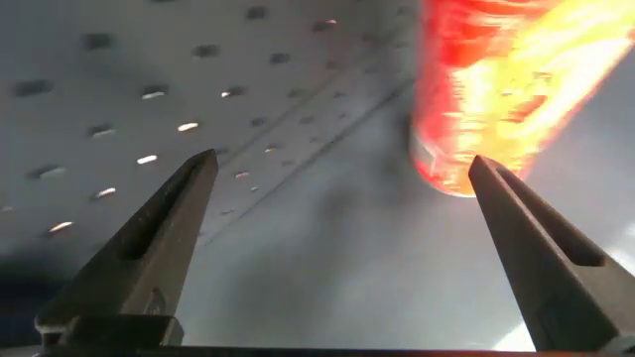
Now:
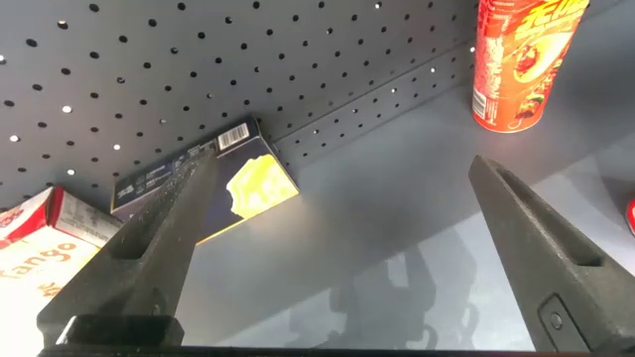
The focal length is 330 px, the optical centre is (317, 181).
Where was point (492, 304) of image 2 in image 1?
out of view
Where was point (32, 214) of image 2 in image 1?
out of view
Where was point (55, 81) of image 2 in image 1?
out of view
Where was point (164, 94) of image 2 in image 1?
out of view
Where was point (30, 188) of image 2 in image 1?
out of view
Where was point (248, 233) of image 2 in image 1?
out of view
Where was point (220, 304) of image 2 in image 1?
out of view
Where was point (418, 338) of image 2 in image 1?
out of view
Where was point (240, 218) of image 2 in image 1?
out of view
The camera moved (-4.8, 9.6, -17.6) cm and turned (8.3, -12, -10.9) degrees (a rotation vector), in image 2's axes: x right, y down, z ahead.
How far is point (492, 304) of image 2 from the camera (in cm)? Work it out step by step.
In image 1: out of view, so can't triangulate
Estimated depth ≈ 26.5 cm
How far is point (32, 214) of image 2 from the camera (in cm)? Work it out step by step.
In image 1: out of view, so can't triangulate
Estimated depth ≈ 28.2 cm
